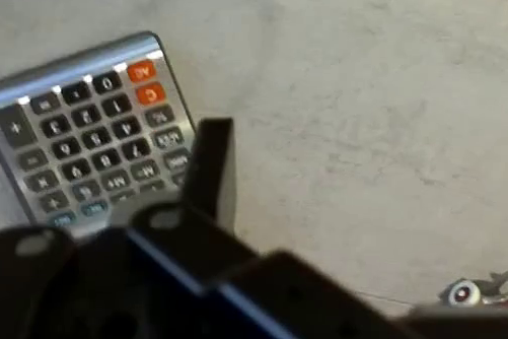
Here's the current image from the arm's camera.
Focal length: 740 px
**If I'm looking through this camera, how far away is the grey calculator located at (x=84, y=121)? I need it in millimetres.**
Depth: 393 millimetres.

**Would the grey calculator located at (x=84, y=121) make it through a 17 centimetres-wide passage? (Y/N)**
Y

